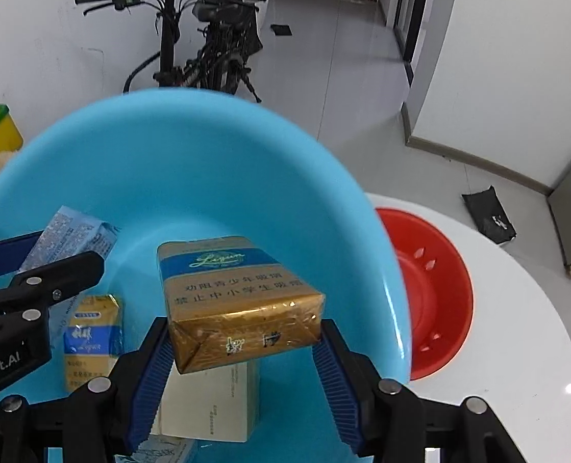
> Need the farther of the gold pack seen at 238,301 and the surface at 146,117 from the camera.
The surface at 146,117
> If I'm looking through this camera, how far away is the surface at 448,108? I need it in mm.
Approximately 1230 millimeters
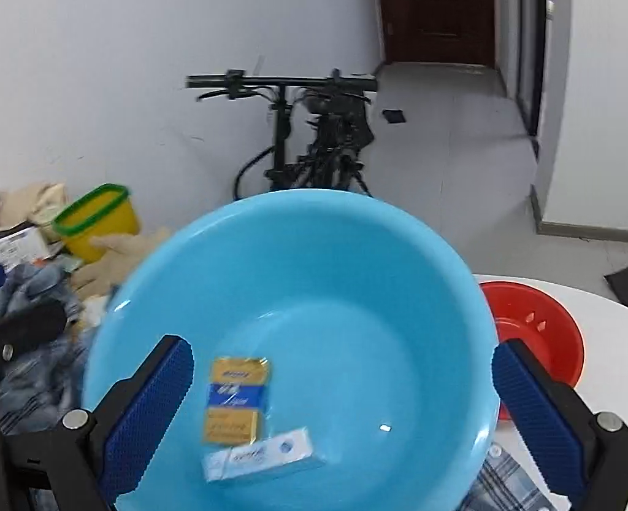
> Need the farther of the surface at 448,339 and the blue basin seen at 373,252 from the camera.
The blue basin seen at 373,252
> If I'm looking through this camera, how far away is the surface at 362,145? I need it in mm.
Approximately 2220 millimeters
